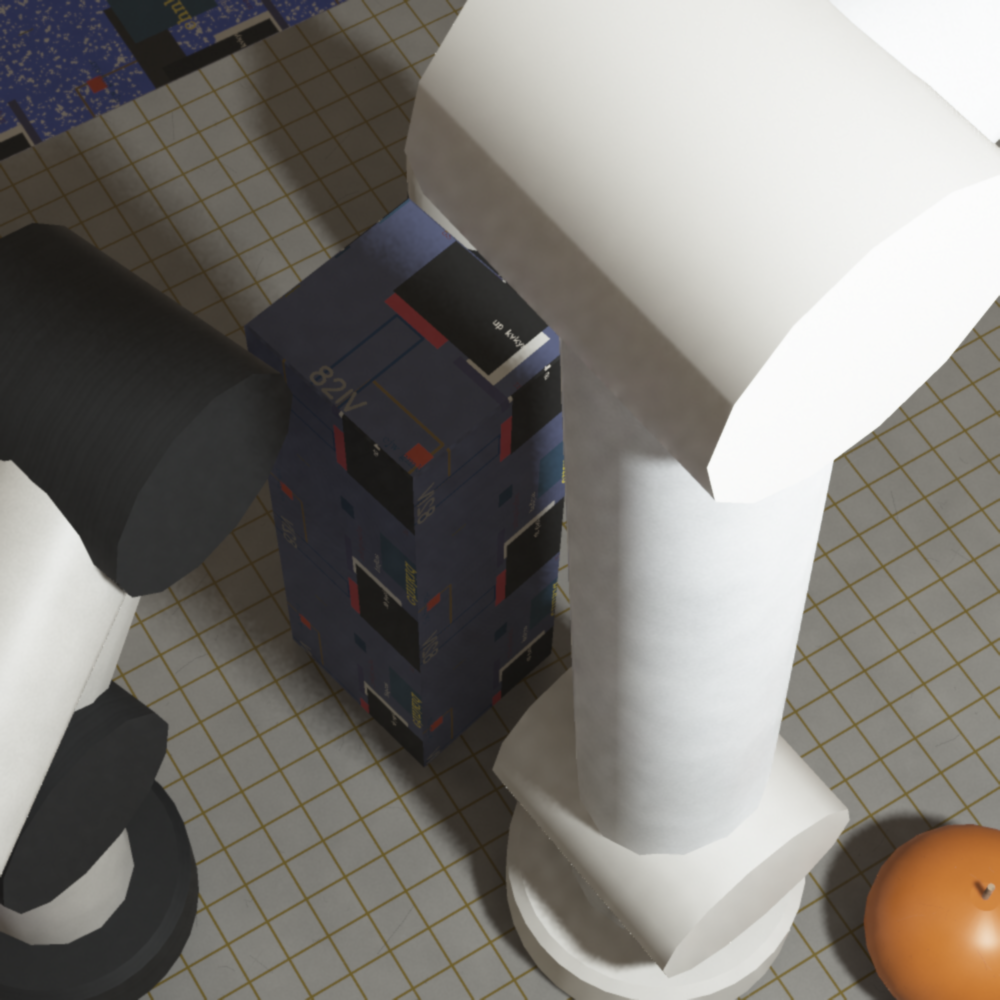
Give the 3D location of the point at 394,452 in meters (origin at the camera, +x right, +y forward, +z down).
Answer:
(-0.031, 0.671, -0.014)

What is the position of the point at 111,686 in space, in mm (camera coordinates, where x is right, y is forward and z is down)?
(-117, 693, 56)

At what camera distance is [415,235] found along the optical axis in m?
0.71

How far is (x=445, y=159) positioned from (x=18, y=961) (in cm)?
45.7

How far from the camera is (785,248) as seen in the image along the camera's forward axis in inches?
15.24

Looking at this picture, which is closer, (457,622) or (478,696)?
(457,622)

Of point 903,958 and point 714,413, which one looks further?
point 903,958

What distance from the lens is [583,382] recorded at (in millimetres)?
471

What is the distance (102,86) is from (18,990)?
1309 mm

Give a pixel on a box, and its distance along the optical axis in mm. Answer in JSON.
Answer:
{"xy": [417, 477], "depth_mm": 668}

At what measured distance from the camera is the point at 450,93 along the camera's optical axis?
42.1 cm

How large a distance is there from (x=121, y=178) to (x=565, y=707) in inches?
14.68

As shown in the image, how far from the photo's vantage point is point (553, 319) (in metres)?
0.43

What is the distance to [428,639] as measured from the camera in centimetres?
77.2

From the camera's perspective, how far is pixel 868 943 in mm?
807

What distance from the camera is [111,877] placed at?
0.78m

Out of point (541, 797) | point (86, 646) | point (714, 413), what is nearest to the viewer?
point (714, 413)

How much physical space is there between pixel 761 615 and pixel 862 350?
0.490 feet
